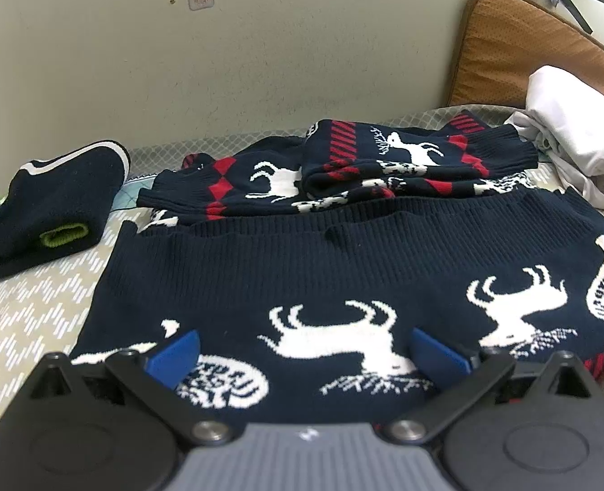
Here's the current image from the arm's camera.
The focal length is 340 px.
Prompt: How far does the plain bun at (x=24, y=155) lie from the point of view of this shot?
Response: I can't answer that: there isn't a plain bun in the photo.

